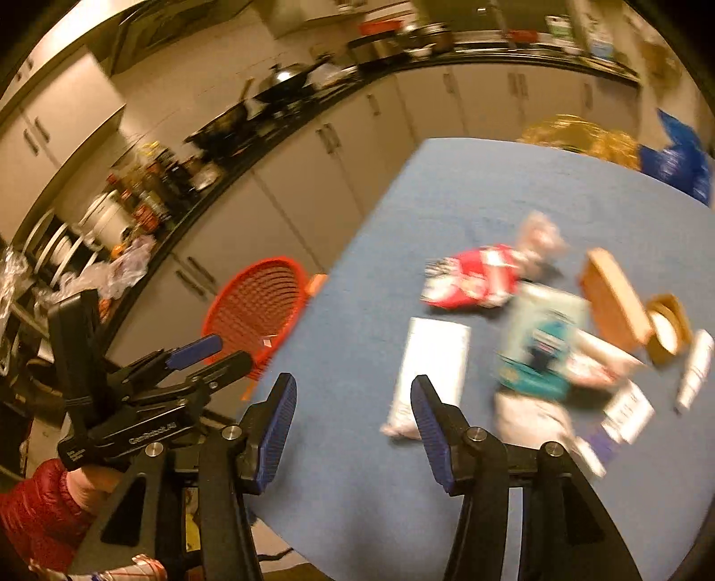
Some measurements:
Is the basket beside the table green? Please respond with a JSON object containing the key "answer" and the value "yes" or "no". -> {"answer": "no"}
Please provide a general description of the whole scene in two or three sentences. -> The photo shows a kitchen viewed through a wide-angle camera, with a large table on which several packets and other small items are scattered. Pale cabinets with a dark countertop run along the walls, holding pans, bottles and other kitchenware. Black gripper fingers appear in the foreground, and another black gripper device is visible at the left near a person's hand and red sleeve.
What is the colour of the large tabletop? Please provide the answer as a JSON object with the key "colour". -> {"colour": "blue"}
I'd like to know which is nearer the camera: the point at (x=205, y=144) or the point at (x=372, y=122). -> The point at (x=205, y=144) is closer to the camera.
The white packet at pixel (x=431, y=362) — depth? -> It's roughly 23.5 cm from the lens.
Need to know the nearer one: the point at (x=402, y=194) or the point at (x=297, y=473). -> The point at (x=297, y=473) is closer.
